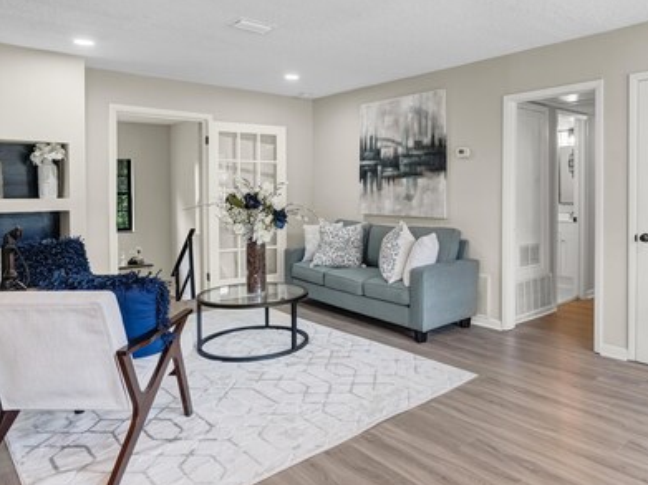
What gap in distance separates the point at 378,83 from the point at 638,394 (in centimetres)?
393

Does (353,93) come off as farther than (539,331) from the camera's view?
Yes

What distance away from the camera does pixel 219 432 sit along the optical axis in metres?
2.74

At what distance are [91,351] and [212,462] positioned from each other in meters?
0.76

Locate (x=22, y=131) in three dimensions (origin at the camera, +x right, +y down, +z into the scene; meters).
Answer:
(-2.44, -0.94, 4.41)

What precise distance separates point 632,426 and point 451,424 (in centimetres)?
97

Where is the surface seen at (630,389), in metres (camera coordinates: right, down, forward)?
(1.94, 0.93, 2.94)

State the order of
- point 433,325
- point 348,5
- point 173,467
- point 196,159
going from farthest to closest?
point 196,159 → point 433,325 → point 348,5 → point 173,467

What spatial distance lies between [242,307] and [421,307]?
55.3 inches

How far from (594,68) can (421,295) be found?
223 cm

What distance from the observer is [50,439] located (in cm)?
280

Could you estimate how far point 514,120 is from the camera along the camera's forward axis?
4096mm

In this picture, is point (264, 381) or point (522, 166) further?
point (522, 166)

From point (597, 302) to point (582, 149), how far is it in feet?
8.51

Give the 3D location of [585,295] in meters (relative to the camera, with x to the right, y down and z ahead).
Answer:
(3.14, 0.64, 5.54)

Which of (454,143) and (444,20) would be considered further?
(454,143)

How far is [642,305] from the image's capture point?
130 inches

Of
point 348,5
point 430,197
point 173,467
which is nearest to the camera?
point 173,467

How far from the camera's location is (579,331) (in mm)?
4194

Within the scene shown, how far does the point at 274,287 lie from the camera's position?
4307mm

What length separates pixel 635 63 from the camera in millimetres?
3169

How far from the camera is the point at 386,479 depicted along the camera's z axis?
87.8 inches

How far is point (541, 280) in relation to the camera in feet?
15.5
